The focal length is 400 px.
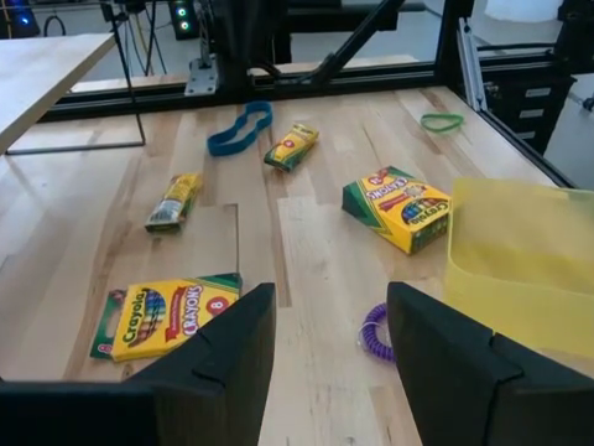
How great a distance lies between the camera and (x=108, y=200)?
472mm

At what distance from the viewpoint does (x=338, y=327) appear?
1.042ft

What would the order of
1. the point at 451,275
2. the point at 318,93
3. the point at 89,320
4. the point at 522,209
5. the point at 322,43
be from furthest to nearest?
the point at 322,43 > the point at 318,93 > the point at 522,209 > the point at 89,320 > the point at 451,275

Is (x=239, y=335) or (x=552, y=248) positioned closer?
(x=239, y=335)

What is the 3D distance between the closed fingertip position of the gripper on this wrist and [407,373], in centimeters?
2.7

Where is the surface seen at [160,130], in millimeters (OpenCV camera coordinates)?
(-208, -140, 610)

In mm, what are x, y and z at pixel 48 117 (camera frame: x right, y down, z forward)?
(-406, -173, 652)

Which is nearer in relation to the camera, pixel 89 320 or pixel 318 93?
pixel 89 320

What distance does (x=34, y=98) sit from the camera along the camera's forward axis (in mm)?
335

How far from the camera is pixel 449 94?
26.46 inches

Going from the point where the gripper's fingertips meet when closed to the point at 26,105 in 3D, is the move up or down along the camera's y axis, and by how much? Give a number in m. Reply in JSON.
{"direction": "up", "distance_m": 0.114}

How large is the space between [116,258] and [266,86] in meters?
0.411

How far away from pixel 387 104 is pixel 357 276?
386 millimetres

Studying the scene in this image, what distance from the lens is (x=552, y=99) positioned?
73.1 centimetres

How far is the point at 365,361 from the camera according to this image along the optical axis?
294 millimetres

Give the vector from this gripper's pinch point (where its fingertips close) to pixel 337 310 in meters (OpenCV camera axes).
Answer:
(0.023, 0.052, 0.223)

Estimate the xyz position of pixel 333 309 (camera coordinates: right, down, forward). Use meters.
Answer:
(0.030, 0.071, 0.332)

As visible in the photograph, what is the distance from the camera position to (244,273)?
1.212 ft

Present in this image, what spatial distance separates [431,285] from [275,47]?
0.860 meters

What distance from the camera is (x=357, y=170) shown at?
500 mm

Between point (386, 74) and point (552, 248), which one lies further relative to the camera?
point (386, 74)

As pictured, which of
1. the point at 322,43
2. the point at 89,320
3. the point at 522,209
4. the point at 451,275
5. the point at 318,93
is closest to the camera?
the point at 451,275

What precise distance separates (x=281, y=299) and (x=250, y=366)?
27.4cm

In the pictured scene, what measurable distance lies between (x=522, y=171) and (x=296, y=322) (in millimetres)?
345

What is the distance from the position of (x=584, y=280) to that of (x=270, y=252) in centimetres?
28.1

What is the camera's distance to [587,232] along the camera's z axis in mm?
352

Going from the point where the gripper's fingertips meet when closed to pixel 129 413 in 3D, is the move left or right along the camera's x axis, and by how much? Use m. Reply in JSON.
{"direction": "left", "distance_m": 0.025}
